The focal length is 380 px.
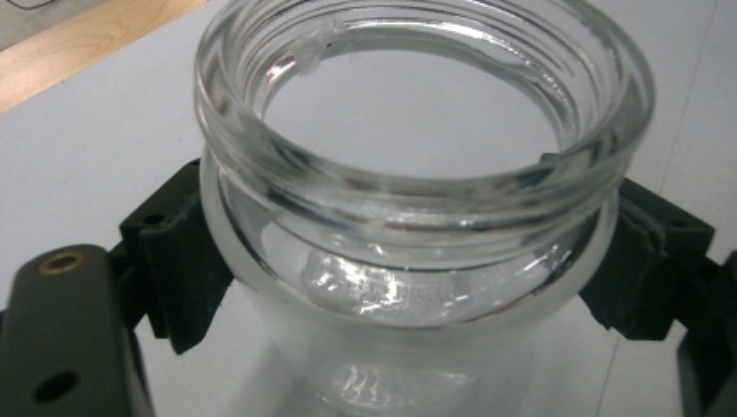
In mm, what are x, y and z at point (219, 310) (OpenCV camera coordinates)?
(-56, 38, 141)

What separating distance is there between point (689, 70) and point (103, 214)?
0.330 meters

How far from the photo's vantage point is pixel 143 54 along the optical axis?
0.741ft

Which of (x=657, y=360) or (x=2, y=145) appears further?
(x=2, y=145)

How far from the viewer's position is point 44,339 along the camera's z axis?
0.053 meters

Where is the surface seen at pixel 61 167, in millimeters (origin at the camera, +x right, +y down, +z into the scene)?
(-146, -20, 177)

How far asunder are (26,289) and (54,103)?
19.2 cm

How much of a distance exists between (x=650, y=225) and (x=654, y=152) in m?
0.154

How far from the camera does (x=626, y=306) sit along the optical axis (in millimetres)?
76

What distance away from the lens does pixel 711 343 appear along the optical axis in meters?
0.063

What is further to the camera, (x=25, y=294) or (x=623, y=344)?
(x=623, y=344)

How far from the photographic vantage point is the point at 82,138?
0.617 feet

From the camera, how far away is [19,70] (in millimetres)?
246

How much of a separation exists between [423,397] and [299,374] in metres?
0.040

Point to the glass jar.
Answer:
[418,216]

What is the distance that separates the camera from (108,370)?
0.161 ft

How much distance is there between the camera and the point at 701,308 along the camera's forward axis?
0.214ft

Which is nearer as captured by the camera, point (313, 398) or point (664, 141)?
point (313, 398)
